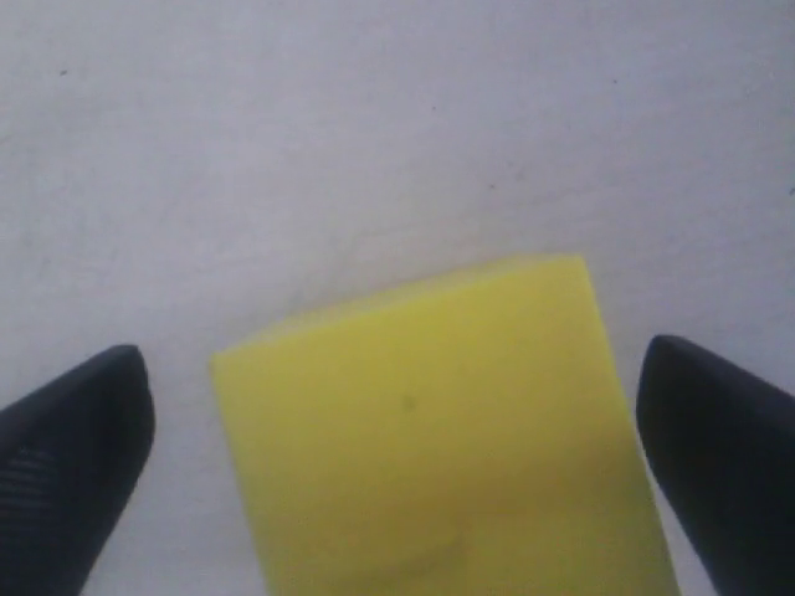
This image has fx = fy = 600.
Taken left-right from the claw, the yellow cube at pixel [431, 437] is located 6 millimetres to the right.
